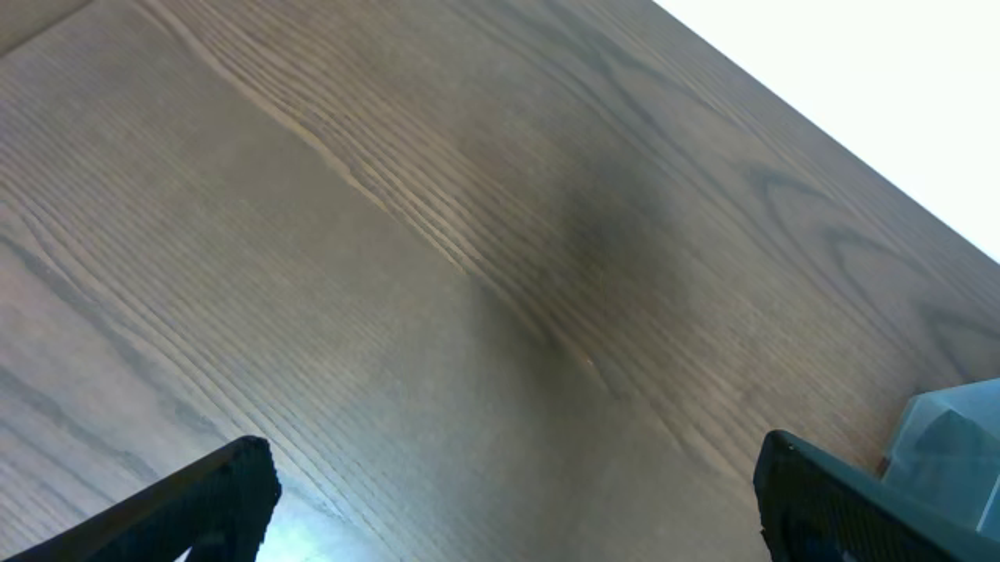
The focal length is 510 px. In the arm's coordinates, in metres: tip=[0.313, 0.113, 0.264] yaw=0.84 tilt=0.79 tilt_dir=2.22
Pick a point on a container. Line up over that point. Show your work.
Container: pixel (953, 437)
Where the gripper would land: (424, 450)
Error right in the picture ≈ 0.382 m
Error up in the picture ≈ 0.012 m
Picture right, in the arm's axes = (cos(yaw), sin(yaw)) = (cos(0.84), sin(0.84)) = (0.667, 0.745)
Picture up, in the arm's axes = (-sin(yaw), cos(yaw)) = (-0.745, 0.667)
Move = error right * picture right + error up * picture up = 0.382 * (0.667, 0.745) + 0.012 * (-0.745, 0.667) = (0.246, 0.293) m
Goal = tip + move = (0.313, 0.113) + (0.246, 0.293) = (0.559, 0.406) m
Length of the move = sqrt(0.246^2 + 0.293^2) = 0.383 m
Already lined up (within 0.02 m)? 0.383 >= 0.02, so no
